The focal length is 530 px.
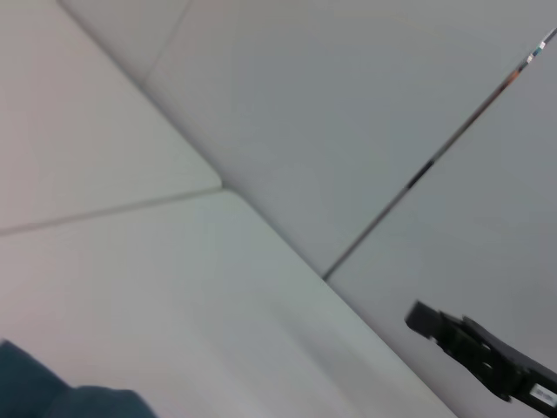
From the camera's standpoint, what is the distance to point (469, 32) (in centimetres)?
57.0

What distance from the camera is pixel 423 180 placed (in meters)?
0.62

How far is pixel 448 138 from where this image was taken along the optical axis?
597mm

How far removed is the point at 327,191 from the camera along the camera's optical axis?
2.202 ft

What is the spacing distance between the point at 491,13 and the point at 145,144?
0.42 metres

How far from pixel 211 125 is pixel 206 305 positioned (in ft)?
1.03

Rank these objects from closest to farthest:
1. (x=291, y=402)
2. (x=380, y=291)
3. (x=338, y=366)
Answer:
1. (x=291, y=402)
2. (x=338, y=366)
3. (x=380, y=291)

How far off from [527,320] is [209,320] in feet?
1.16

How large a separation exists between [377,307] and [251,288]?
18.5 cm

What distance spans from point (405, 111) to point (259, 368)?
33.4 centimetres

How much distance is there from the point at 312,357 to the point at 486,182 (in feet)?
0.88

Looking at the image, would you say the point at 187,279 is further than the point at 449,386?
No

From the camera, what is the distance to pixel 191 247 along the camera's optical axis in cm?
55.5

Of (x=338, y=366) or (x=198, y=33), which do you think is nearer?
(x=338, y=366)

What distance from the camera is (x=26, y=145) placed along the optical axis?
514 mm

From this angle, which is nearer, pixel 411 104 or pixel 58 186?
pixel 58 186

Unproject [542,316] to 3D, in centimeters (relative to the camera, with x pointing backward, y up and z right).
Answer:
(-58.1, -11.4, 29.3)

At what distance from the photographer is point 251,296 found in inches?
21.85

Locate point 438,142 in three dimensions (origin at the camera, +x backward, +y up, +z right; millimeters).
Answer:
(-602, 79, 187)

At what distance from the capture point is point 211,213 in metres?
0.63

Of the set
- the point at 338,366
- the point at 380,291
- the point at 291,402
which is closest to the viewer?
the point at 291,402

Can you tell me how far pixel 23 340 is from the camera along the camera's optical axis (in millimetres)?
355

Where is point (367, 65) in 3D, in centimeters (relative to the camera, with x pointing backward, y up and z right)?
(-62.5, 17.2, 11.1)
